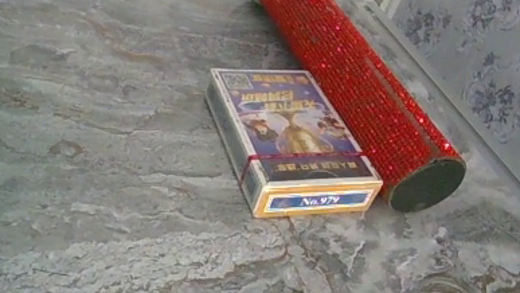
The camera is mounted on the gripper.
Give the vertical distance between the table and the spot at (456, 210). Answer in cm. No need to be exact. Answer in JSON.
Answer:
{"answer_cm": 0}
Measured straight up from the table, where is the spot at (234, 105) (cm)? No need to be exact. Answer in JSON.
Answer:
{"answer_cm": 2}
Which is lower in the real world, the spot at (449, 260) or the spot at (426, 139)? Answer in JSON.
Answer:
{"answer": "spot at (449, 260)"}
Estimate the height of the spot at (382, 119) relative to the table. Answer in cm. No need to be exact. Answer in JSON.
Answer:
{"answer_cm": 3}
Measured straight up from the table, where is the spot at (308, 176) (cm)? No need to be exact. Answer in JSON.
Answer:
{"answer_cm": 2}
